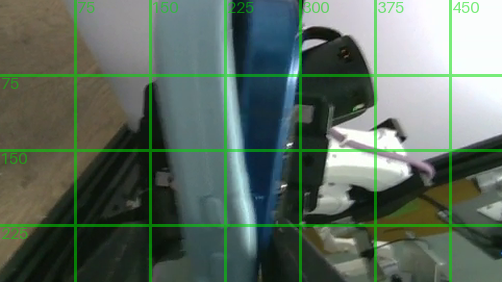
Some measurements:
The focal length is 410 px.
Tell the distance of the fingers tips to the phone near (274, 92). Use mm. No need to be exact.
46mm
